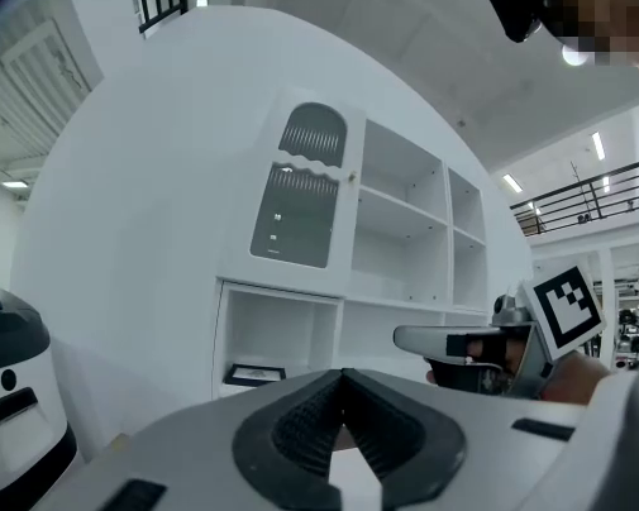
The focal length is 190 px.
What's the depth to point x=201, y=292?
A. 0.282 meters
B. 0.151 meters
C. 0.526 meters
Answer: C
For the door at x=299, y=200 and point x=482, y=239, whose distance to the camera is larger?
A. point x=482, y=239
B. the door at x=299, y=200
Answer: A
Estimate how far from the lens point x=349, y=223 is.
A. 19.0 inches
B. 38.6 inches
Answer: A
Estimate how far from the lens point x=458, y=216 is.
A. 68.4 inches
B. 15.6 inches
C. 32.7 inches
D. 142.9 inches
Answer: C
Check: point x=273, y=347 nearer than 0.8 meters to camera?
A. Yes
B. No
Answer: A
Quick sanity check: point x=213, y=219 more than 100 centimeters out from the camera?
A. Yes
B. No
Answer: B
